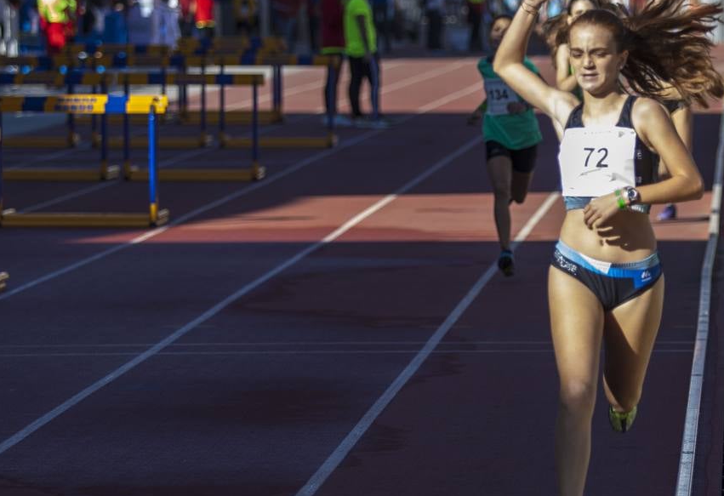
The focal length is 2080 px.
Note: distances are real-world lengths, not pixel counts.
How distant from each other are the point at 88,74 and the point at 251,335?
35.8 ft

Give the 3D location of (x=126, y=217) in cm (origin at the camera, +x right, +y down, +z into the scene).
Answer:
(-197, -26, 1739)

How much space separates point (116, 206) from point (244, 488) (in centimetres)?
1126

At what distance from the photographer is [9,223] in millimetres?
17409

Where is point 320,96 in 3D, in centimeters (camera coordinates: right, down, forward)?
(-72, -260, 3562)

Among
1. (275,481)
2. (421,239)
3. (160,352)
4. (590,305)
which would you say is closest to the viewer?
(590,305)

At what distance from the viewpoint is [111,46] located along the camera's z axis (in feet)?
90.0

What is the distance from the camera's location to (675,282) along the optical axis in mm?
13714

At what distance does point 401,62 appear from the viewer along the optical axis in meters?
45.8

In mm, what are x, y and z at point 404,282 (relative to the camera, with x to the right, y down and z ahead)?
(289, 231, 14122)

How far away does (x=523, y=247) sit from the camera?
15766mm

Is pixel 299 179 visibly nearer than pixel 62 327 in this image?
No

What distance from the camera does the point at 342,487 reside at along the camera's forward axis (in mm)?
8117

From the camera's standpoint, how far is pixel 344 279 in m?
14.3

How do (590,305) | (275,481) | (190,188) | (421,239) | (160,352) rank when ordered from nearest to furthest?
(590,305), (275,481), (160,352), (421,239), (190,188)

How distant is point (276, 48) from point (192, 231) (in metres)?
10.5

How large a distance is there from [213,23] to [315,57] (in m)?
18.5

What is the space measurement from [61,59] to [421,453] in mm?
16746

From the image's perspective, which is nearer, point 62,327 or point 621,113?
point 621,113

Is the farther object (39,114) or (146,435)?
(39,114)

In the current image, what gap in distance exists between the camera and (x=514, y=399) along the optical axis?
9.88 metres

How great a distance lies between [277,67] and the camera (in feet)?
90.2

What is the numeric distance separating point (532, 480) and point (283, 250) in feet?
25.8
